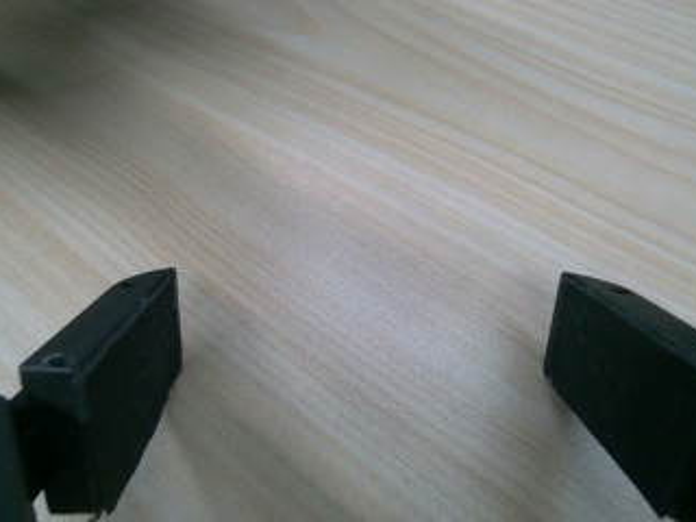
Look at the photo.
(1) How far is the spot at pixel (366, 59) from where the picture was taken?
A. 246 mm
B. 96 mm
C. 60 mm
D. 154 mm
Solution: D
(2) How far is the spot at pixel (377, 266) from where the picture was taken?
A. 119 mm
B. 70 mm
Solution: A
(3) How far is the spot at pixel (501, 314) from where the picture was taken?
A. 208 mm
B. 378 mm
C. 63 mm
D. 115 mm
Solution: D
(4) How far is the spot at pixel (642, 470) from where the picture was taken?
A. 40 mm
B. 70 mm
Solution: B
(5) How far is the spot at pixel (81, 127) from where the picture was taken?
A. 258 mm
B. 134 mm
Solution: B
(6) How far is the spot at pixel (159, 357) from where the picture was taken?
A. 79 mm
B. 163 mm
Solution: A
